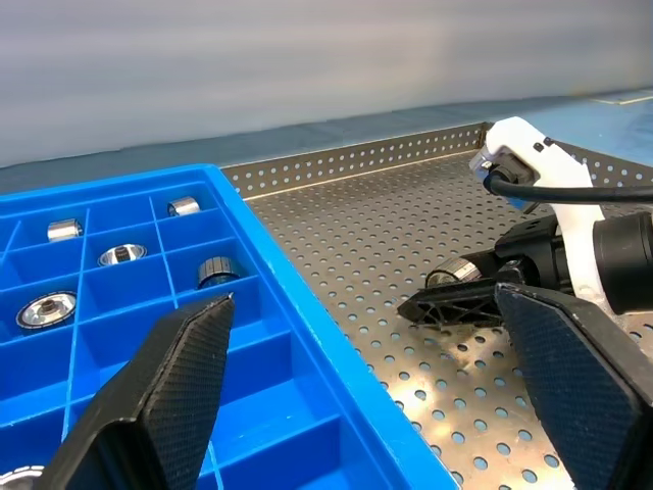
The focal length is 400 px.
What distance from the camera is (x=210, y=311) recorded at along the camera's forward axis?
8.8cm

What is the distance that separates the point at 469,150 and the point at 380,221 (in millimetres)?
257

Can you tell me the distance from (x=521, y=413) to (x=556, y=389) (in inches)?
6.20

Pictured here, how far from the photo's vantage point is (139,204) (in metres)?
0.335

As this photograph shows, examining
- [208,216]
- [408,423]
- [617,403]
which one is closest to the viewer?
[617,403]

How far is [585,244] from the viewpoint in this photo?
18.9 cm

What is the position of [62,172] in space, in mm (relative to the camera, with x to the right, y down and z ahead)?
(-336, -97, 498)

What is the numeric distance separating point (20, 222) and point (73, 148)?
28.9cm

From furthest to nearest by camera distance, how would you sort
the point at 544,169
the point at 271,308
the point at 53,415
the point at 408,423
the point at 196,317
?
1. the point at 271,308
2. the point at 544,169
3. the point at 53,415
4. the point at 408,423
5. the point at 196,317

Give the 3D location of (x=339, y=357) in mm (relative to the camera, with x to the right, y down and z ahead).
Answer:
(4, 44, 163)

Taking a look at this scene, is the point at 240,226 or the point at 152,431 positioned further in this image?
the point at 240,226

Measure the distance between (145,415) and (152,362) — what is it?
1.0 cm

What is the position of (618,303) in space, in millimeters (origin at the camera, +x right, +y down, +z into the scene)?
(136, 26, 186)

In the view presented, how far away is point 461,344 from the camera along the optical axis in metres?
0.254

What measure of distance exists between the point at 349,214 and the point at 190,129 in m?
0.326

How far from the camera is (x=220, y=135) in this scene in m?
0.616

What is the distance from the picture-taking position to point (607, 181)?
448 millimetres

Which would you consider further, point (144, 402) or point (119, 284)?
point (119, 284)

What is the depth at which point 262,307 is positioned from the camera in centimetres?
25.1

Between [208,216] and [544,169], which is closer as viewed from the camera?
[544,169]

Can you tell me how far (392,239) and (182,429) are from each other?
0.310 metres

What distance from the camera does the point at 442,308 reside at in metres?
0.250

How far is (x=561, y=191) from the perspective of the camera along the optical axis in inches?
6.71
